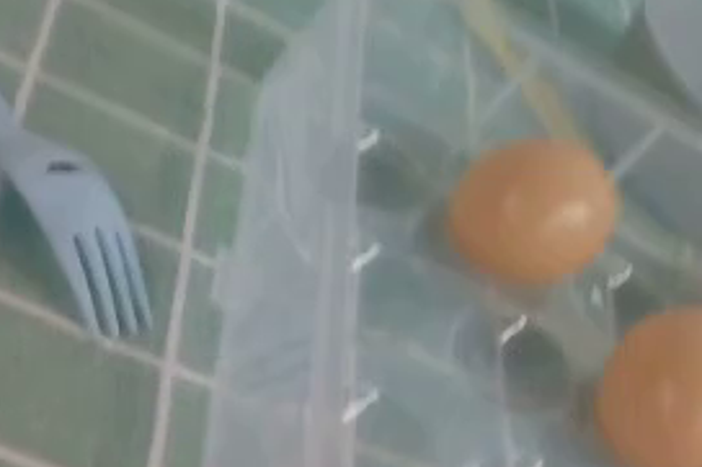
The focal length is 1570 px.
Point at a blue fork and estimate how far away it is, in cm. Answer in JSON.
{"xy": [60, 184], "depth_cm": 34.6}
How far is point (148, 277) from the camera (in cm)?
36.1
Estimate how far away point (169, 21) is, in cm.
44.2
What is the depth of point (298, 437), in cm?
27.8
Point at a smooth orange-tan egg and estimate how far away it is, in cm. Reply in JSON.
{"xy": [535, 205], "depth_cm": 42.6}
